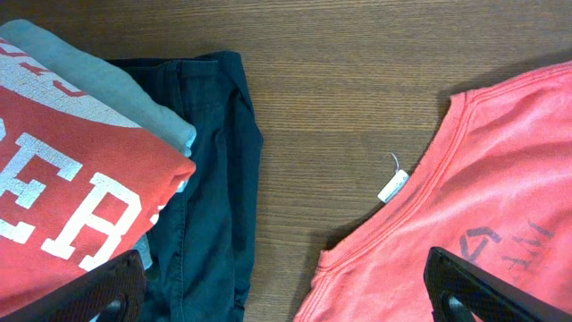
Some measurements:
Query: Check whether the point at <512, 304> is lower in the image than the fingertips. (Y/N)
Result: Y
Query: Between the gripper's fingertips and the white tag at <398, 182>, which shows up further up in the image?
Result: The white tag at <398, 182>
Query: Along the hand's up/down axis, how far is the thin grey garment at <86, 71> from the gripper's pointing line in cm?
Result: Up 4.1 cm
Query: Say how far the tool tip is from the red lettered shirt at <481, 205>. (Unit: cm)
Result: 22.2 cm
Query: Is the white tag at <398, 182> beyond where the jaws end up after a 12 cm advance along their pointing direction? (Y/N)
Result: Y
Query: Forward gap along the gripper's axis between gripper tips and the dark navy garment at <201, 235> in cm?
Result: 10.5 cm
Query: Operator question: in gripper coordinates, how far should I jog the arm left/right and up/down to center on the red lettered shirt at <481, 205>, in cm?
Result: Right 16.4 cm, down 6.8 cm
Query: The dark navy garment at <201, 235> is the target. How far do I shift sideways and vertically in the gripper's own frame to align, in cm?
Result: Left 6.6 cm, down 7.7 cm
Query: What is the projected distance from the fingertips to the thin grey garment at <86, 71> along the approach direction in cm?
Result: 13.7 cm
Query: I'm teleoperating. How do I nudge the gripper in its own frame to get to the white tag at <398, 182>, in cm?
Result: Right 9.7 cm, down 5.5 cm, forward 15.0 cm
